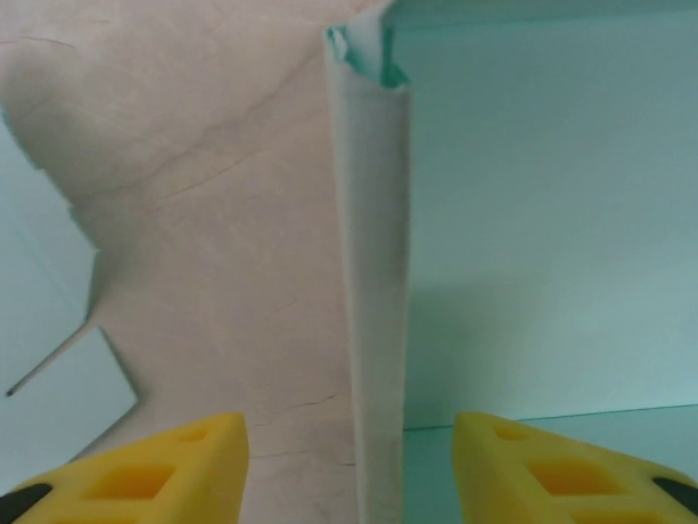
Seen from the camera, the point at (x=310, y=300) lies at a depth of sixteen centimetres.
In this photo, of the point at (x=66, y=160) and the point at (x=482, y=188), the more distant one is the point at (x=66, y=160).
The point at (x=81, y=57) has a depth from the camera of eighteen centimetres.
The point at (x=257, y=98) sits seventeen centimetres from the camera.
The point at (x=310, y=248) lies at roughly sixteen centimetres from the camera.
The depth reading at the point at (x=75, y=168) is eighteen centimetres.
